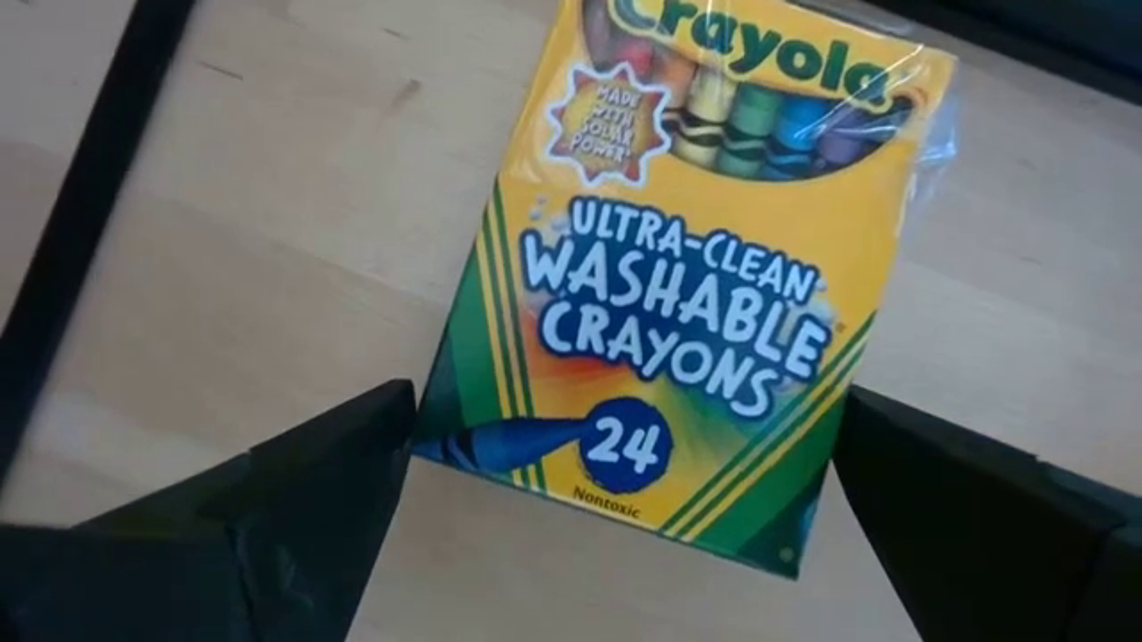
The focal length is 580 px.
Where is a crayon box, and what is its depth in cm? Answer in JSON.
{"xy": [687, 288], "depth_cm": 9.9}
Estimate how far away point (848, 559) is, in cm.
12.8
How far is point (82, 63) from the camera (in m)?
0.132
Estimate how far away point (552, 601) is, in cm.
12.7
